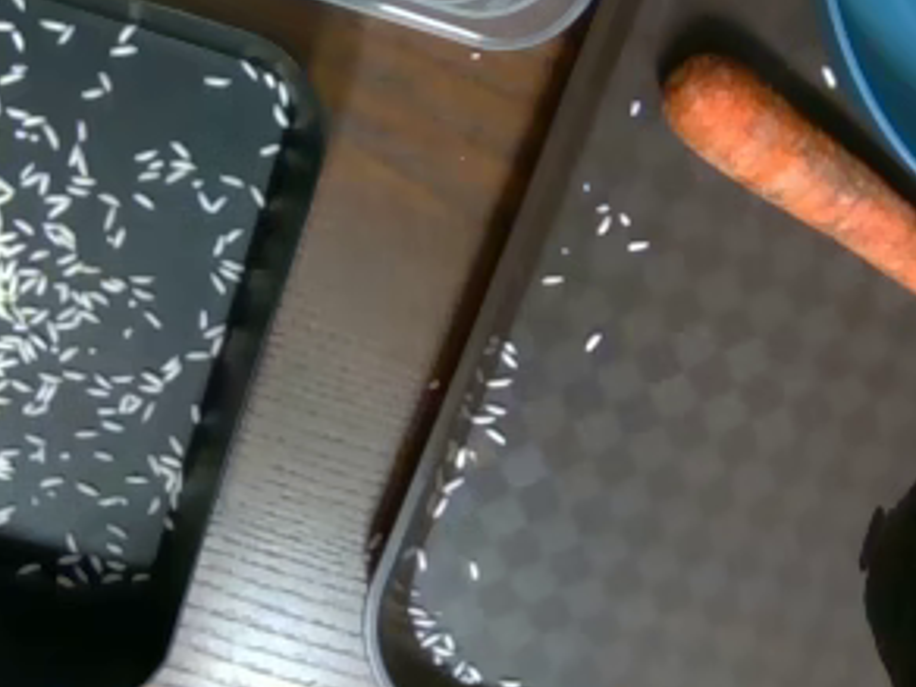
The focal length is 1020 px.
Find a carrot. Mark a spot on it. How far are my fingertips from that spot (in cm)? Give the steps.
Where the fingertips would meet: pixel (379, 556), depth: about 9.5 cm
Carrot: pixel (735, 120), depth: about 27.2 cm
Ahead = object depth - fingertip depth = 27.2 - 9.5 = 17.7 cm
Right of the fingertips: about 9.3 cm
Down from the fingertips: about -5.4 cm
Straight-line distance = sqrt(ahead^2 + right^2 + down^2) = sqrt(17.7^2 + 9.3^2 + (-5.4)^2) = 20.7 cm
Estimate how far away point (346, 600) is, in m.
0.32
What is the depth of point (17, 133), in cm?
27.9
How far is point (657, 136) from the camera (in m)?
0.29
